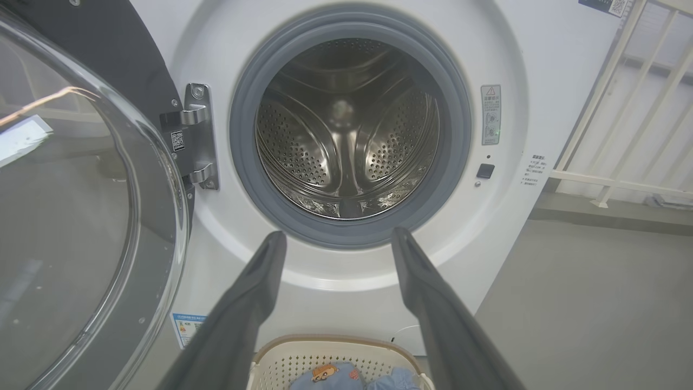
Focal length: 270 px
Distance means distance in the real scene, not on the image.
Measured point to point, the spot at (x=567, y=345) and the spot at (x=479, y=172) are 62.0 cm apart.
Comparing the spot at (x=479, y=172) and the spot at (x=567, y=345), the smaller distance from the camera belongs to the spot at (x=479, y=172).
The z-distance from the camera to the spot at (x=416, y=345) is 54.3 cm.
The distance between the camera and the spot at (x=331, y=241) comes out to 42.8 cm.
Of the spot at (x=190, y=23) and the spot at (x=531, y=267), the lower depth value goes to the spot at (x=190, y=23).
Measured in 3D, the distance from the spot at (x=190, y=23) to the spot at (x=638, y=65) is 157.5 cm.
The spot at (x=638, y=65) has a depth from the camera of 100.9 cm.
